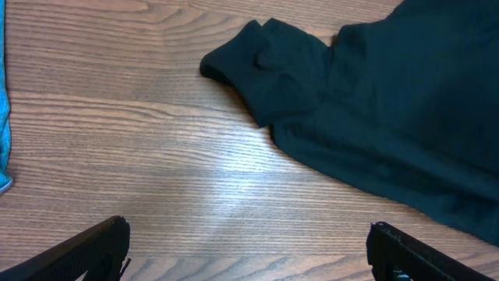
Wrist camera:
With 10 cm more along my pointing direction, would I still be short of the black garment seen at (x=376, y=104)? Yep
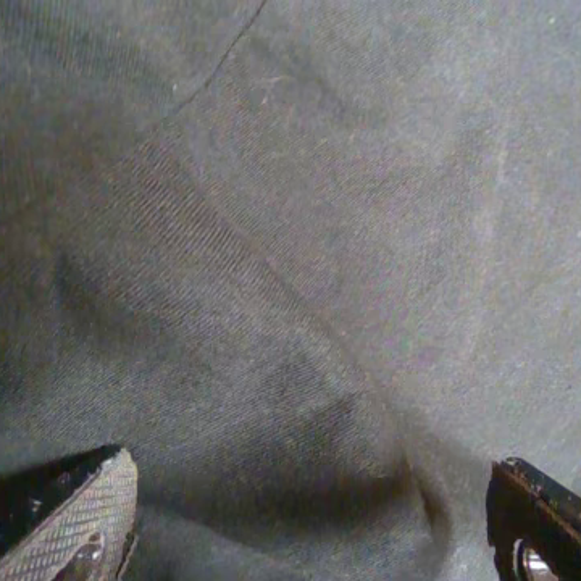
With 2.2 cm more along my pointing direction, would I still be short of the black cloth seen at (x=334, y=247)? Yep
